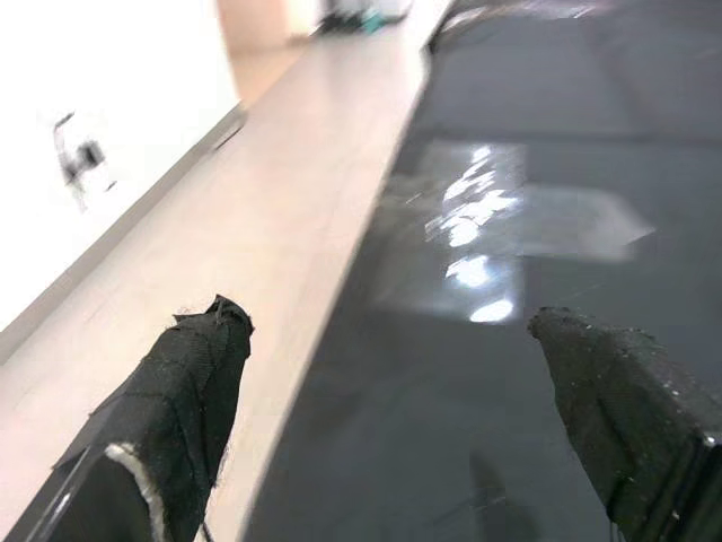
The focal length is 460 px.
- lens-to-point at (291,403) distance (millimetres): 177
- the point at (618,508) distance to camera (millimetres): 74
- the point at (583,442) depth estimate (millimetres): 83
